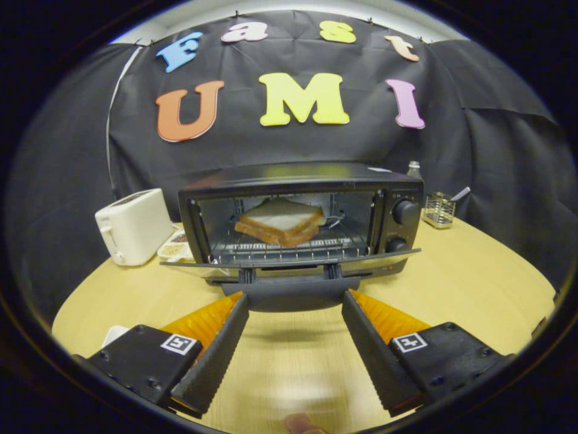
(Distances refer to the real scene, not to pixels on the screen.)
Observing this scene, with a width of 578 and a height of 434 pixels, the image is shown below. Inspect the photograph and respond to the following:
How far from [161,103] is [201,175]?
0.472 metres

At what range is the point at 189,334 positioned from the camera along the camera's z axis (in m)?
0.075

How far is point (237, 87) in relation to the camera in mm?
594

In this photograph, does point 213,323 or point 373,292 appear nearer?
point 213,323

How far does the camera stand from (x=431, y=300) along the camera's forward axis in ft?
0.689

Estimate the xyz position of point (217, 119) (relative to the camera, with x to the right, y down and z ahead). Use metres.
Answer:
(-0.281, -0.433, 0.619)

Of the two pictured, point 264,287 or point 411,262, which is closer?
point 264,287

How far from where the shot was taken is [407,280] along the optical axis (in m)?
0.269

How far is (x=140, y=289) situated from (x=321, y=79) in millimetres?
976

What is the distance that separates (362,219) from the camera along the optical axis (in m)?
0.283

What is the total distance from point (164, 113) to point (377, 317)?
0.953m

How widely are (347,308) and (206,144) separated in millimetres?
741

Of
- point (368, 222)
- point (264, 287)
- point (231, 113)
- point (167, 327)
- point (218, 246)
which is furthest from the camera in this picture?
point (231, 113)

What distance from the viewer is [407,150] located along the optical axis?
66.4 centimetres

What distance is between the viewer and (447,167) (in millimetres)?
659

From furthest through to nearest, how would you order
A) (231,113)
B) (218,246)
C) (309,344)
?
(231,113) → (218,246) → (309,344)

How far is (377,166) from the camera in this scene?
27.11 inches

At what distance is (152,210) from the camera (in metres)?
0.396

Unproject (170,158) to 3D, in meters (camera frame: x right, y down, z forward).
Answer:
(-0.475, -0.266, 0.632)

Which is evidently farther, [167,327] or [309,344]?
[309,344]

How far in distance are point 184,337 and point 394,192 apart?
0.850ft

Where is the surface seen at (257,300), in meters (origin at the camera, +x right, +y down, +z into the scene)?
(-0.026, 0.076, 0.140)

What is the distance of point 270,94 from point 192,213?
0.671m
